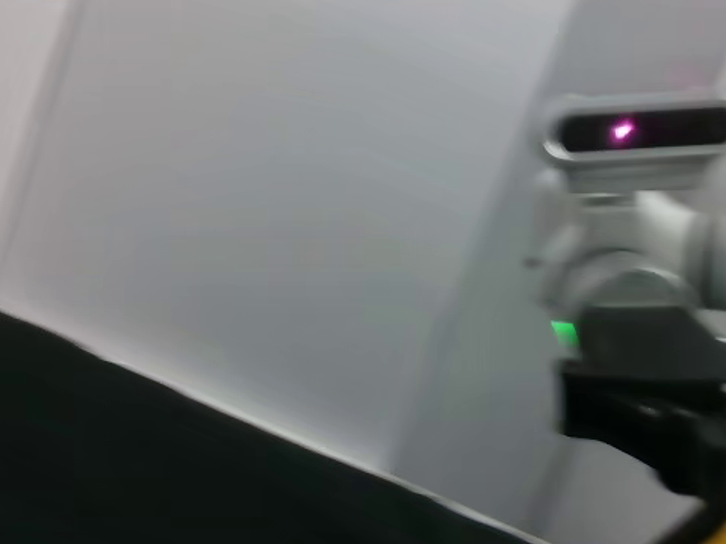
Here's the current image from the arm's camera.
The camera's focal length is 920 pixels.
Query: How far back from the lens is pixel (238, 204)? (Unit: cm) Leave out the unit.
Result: 84.2
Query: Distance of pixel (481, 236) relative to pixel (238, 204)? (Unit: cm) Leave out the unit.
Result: 22.3
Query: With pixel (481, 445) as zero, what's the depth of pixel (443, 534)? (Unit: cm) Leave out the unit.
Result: -12.7
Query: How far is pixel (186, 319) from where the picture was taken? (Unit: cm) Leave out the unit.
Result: 85.7
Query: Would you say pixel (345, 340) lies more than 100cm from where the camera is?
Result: no
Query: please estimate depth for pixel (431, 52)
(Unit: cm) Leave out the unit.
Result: 81.1
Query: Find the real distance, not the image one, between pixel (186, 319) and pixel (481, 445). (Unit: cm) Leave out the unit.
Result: 30.0
